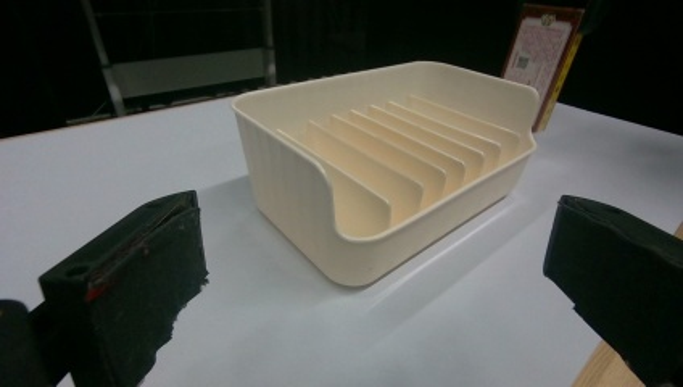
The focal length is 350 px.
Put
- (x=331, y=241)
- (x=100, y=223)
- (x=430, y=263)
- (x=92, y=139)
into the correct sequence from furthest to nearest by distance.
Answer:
(x=92, y=139) → (x=100, y=223) → (x=430, y=263) → (x=331, y=241)

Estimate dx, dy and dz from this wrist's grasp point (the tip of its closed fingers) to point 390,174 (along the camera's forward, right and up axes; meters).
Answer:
(0.123, 0.023, 0.019)

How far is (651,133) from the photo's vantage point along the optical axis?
47.5 cm

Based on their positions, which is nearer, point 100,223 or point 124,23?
point 100,223

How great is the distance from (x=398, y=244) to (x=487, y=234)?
105 mm

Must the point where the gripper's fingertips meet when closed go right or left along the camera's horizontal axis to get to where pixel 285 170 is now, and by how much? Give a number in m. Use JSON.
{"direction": "left", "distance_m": 0.043}

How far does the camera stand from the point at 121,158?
0.354 metres

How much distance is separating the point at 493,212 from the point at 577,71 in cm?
50.7

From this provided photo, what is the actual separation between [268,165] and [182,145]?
205mm

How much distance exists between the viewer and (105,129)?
1.342 ft

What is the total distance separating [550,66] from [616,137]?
7.43 inches

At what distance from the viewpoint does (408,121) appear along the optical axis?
12.12 inches

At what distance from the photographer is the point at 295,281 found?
0.230 meters

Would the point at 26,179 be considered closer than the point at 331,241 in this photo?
No

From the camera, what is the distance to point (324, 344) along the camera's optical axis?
192 mm

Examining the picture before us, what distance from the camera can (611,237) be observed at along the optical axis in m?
0.070

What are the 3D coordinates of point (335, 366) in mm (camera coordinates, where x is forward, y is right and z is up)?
(182, -2, -91)

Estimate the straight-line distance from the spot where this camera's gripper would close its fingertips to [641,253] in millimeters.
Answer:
66

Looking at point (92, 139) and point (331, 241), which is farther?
point (92, 139)

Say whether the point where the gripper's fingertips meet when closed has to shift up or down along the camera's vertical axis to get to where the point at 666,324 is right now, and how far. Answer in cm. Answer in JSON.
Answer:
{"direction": "down", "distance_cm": 1.7}

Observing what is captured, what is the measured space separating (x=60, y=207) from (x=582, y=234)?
1.157 ft

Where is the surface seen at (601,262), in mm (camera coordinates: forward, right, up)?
(73, 55, -15)

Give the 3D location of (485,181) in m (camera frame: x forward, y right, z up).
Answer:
(0.254, 0.106, 0.008)

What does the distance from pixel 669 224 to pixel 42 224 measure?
1.679ft

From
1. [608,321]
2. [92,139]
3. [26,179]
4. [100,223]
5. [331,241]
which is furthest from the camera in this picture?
[92,139]

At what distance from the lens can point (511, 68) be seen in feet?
1.262

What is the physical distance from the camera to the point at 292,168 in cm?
19.9
